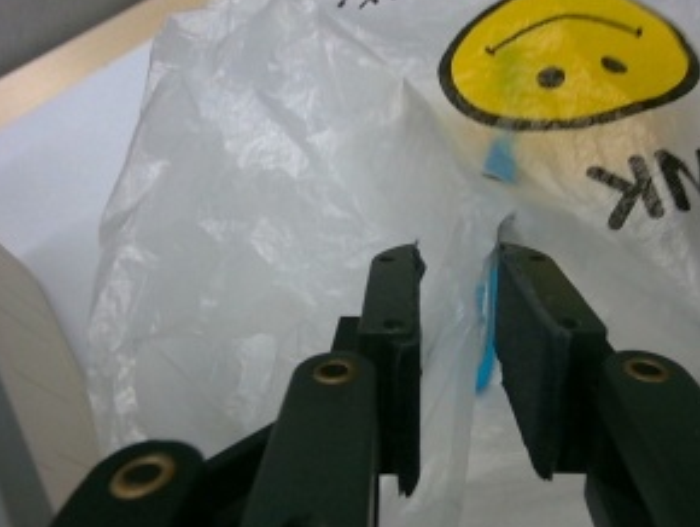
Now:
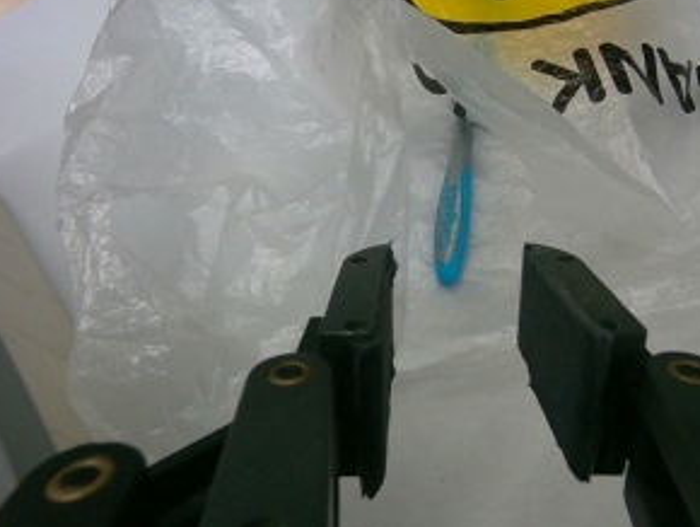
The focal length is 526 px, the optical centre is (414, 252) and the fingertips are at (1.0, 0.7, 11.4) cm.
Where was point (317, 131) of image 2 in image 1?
[356, 245]
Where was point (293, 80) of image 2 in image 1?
[332, 180]
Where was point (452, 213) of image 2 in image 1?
[481, 316]
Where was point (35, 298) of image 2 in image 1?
[70, 404]
